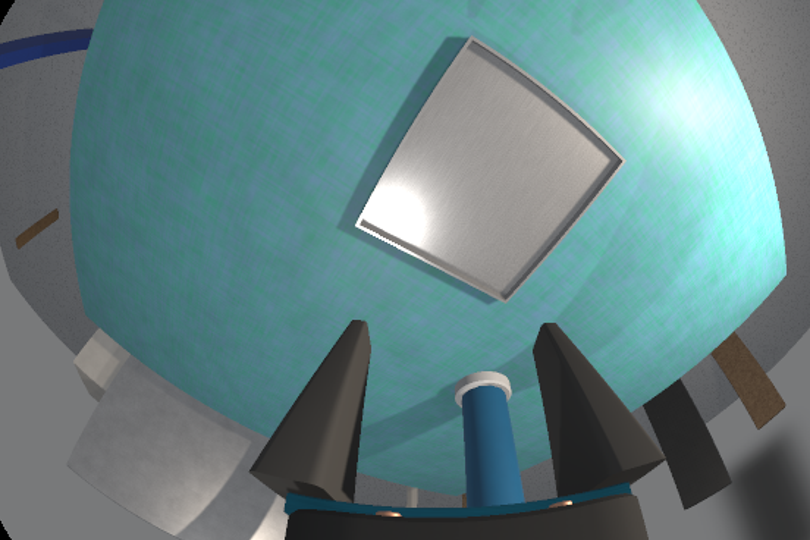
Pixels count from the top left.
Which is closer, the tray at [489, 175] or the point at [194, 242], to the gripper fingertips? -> tray
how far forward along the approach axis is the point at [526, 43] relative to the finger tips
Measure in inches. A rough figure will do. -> 9
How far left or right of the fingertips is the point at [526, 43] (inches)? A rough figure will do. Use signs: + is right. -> 3
